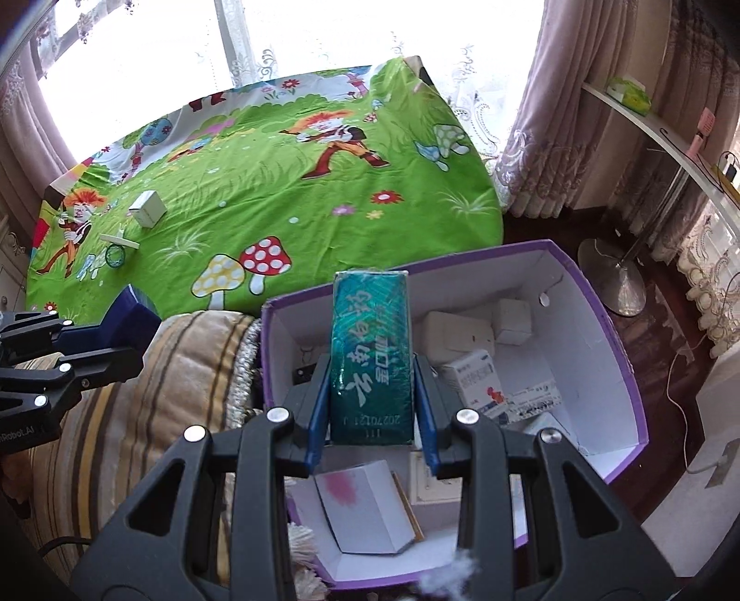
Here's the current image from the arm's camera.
1. What's the depth of the spot at pixel (254, 257) in this frame (centimetres)? Roughly is fine.
27cm
2. How much distance separates the camera from the spot at pixel (573, 156) (centimetres)? Roughly is fine.
78cm
3. Depth check: is the spot at pixel (173, 183) in front of the spot at pixel (513, 154) from the camera's point of view?
Yes
4. Work out whether the spot at pixel (390, 485) or the spot at pixel (438, 163) is the more distant one.
The spot at pixel (438, 163)
5. What depth does the camera see the spot at pixel (489, 77) at (centimetres)? Roughly is fine.
69cm
